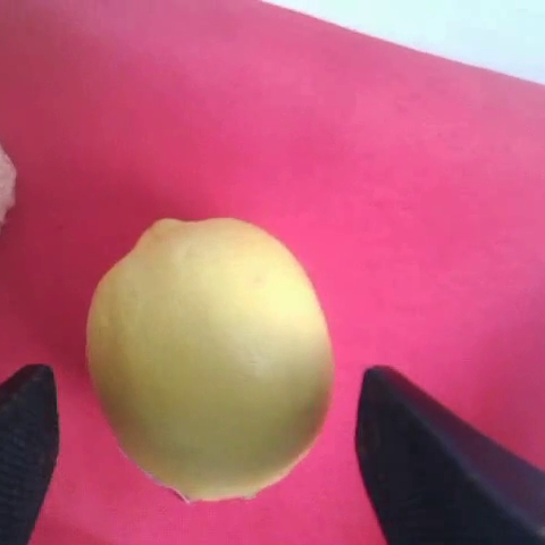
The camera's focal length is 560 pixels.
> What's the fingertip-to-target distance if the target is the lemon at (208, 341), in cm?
2.0 centimeters
